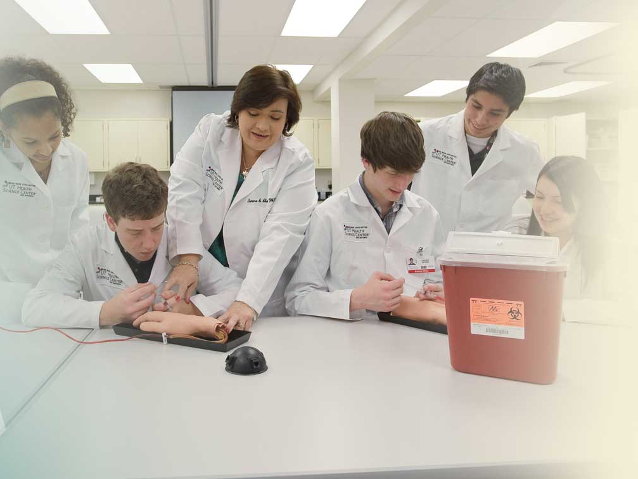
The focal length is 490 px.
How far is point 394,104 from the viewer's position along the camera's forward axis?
24.1ft

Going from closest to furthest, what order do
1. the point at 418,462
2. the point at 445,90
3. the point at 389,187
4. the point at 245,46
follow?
the point at 418,462
the point at 389,187
the point at 245,46
the point at 445,90

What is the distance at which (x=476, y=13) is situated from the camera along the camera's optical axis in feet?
12.9

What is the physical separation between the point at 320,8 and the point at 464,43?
1454 mm

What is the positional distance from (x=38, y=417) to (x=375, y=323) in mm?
862

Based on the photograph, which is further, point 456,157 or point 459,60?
point 459,60

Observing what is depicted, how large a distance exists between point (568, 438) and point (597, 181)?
860 millimetres

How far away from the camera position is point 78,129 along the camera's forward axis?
94 centimetres

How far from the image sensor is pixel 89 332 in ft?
3.87

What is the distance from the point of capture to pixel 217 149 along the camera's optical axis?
158 centimetres

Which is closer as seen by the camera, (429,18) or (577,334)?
(577,334)

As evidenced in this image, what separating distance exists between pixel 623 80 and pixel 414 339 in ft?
2.24

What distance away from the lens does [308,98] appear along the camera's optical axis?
721cm

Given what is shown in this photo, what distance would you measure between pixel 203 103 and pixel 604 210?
5.74 metres

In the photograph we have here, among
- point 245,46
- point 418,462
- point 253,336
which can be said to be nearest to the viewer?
point 418,462

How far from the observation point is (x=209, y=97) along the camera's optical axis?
6320 mm

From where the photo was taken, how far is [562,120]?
1504 mm

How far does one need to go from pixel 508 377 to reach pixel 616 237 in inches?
23.1

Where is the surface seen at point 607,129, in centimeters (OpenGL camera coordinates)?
(60, 23, -110)

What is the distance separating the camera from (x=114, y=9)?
3.53 meters

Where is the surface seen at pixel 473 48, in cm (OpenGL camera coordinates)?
(146, 183, -487)

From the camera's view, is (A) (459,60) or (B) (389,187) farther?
(A) (459,60)

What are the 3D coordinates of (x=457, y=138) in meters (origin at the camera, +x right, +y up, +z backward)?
(0.54, 0.40, -2.00)
